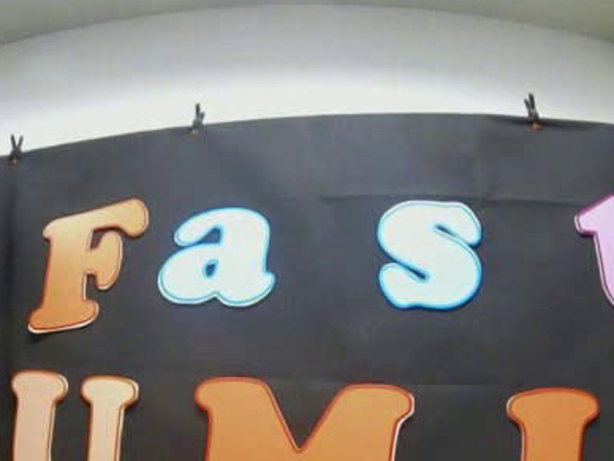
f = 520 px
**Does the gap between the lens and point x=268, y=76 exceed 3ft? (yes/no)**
yes

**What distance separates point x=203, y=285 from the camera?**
I'd say 3.0ft.

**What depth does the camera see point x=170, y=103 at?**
The depth is 5.0ft.

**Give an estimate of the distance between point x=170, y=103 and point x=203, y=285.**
Roughly 2.8ft.

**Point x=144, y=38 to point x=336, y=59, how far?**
That's roughly 2.5ft.

